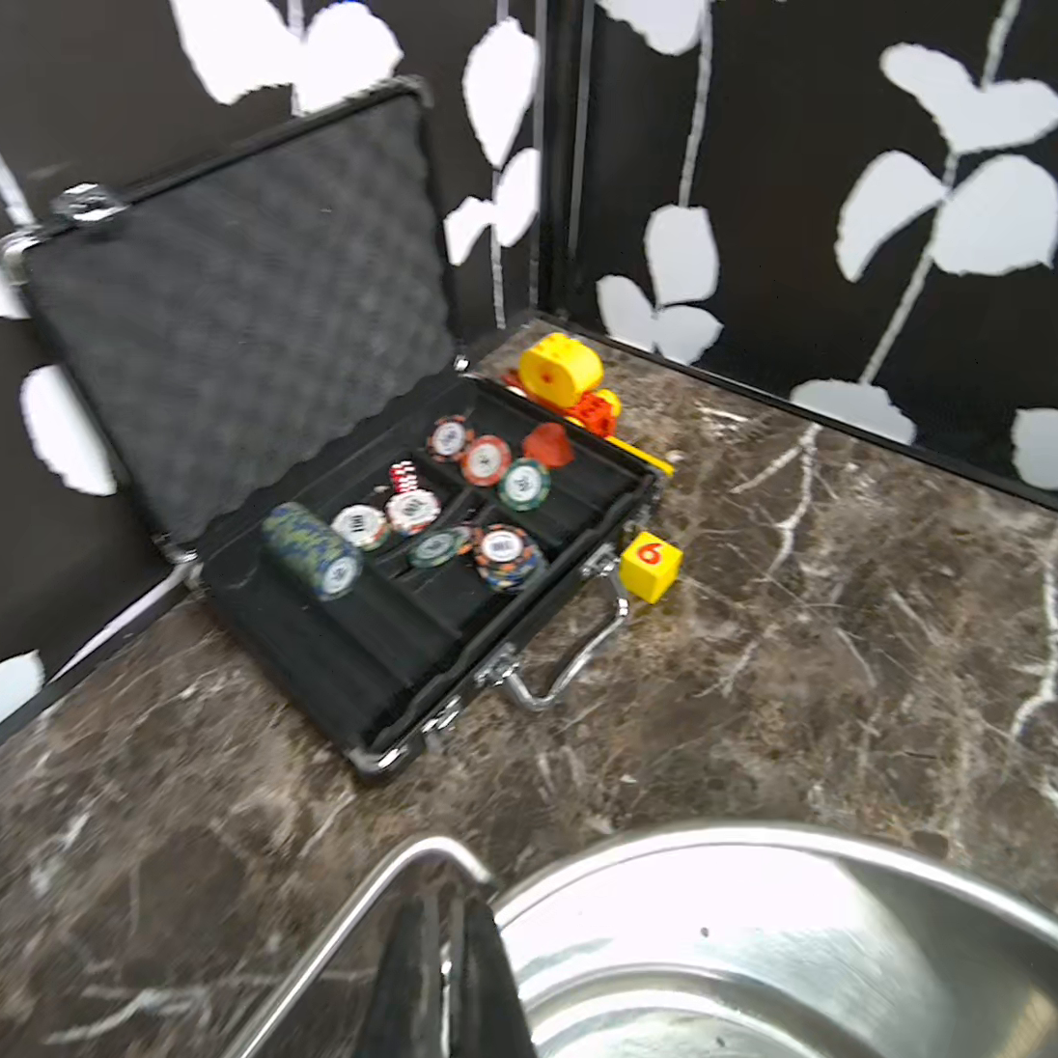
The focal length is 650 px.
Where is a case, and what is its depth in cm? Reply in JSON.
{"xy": [240, 303], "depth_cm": 41.4}
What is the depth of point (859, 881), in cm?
18.6
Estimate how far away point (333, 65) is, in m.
0.434
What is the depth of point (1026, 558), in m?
0.444
